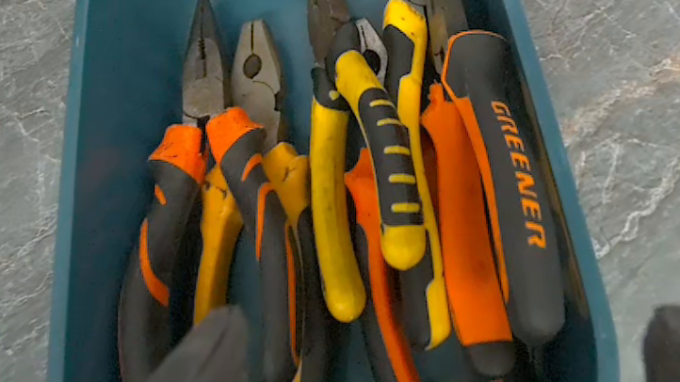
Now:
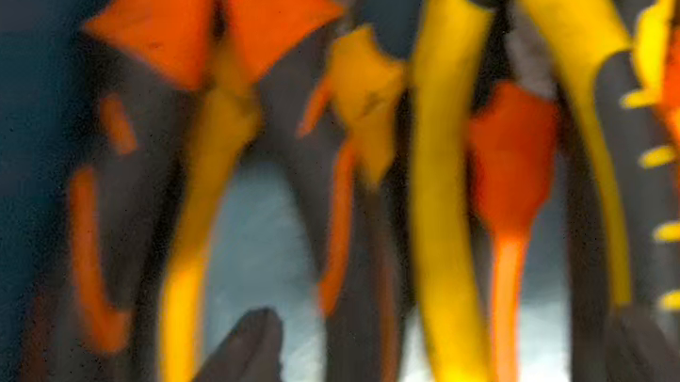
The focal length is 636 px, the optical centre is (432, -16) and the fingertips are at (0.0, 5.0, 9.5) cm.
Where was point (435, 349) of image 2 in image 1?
[329, 289]
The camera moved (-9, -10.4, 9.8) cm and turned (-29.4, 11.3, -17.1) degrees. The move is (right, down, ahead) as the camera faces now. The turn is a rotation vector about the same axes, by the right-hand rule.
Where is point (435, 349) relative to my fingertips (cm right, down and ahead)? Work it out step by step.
Same point in image 1: (329, 289)
Lens distortion: small
Corrected for the turn = (329, 289) rotated by (29.4, -11.3, 17.1) degrees = (172, -108)
Parallax in y = -108 - 349 = -457 px
Pixels from centre = -108 - (-16) = -92 px
Depth = (focal length * move down - pixels from centre * move ahead) / parallax = (636 * (-10.4) - (-92) * 9.8) / (-457) = (-6614.4 - (-901.6)) / (-457) = -5712.8 / (-457) = 12.5 cm
Right of the camera ≈ 0.1 cm
Down from the camera ≈ 6.7 cm
From the fingertips = (right, down, depth) - fingertips = (0.1, 6.7, 12.5) - (0.0, 5.0, 9.5) = (0.1, 1.7, 3.0) cm
Is that point where the fingertips would close? no
